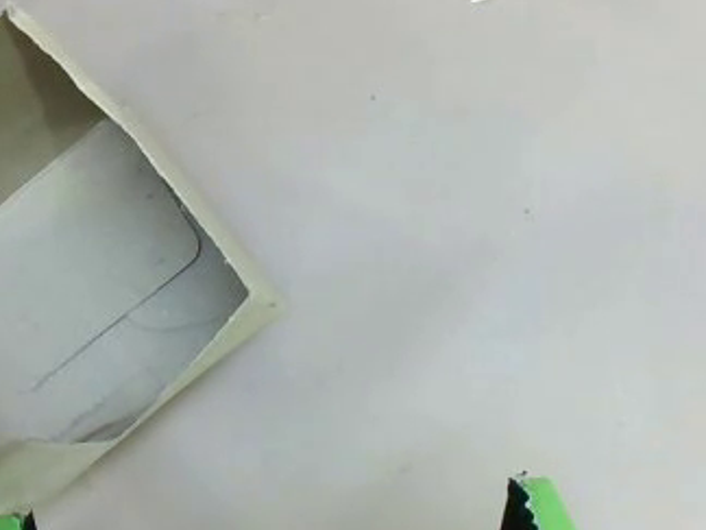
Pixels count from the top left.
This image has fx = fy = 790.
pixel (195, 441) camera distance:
9.2 inches
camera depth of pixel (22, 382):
9.2 inches
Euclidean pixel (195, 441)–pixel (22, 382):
2.3 inches
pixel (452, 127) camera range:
9.7 inches
